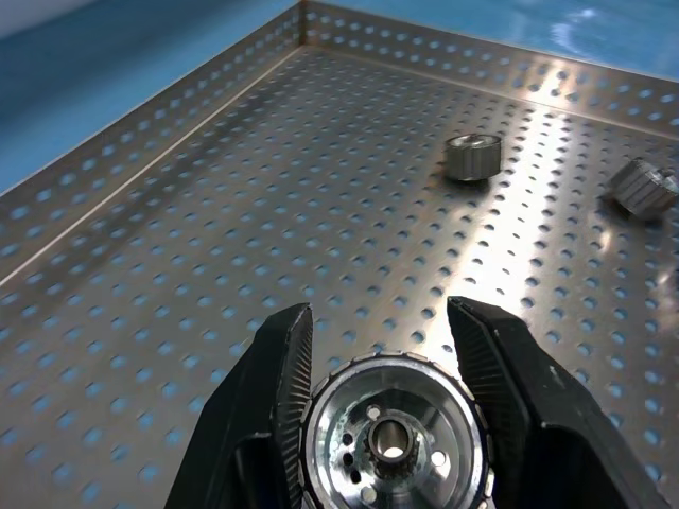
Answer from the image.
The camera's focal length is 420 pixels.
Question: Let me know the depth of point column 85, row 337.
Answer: About 20.5 cm

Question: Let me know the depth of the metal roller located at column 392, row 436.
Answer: About 7.9 cm

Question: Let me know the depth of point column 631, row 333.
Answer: About 21.1 cm

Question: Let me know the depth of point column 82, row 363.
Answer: About 19.6 cm

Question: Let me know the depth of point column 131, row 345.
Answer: About 20.2 cm

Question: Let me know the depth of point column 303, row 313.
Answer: About 9.8 cm

